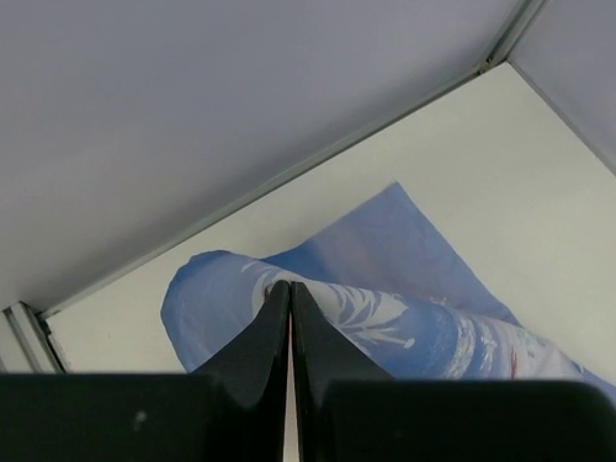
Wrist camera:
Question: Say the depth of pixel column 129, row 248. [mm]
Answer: 562 millimeters

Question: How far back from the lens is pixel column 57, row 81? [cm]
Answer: 31.5 centimeters

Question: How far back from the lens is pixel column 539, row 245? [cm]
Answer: 60.5 centimeters

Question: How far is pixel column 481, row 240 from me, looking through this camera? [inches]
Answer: 23.6 inches

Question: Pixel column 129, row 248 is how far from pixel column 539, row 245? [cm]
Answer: 49.8 centimeters

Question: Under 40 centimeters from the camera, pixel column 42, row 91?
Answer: yep

